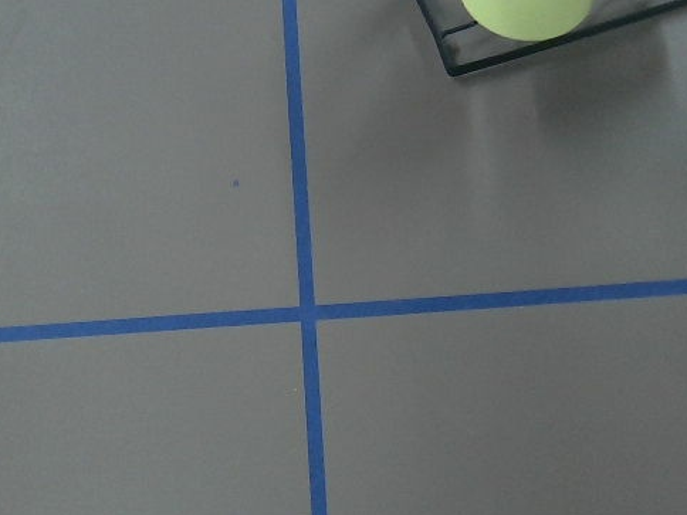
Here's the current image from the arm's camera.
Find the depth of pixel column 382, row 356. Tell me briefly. About 431 millimetres.
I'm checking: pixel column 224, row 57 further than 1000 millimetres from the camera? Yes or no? no
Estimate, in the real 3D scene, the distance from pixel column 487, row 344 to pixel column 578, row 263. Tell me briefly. My estimate is 80 millimetres.
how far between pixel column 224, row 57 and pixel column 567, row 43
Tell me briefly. approx 237 millimetres
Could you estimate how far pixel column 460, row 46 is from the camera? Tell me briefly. Maybe 457 millimetres.
